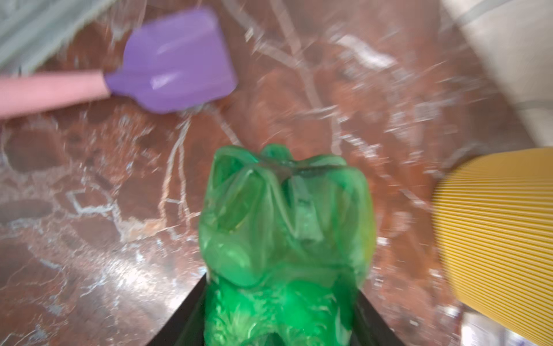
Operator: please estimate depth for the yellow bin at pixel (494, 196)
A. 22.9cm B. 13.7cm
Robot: A
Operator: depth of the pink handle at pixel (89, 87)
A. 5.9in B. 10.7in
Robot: A
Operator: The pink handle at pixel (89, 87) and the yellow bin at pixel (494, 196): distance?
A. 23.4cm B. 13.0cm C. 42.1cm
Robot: C
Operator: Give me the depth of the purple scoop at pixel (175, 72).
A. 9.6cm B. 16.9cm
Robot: B
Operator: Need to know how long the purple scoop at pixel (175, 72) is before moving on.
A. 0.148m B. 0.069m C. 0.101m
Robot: C
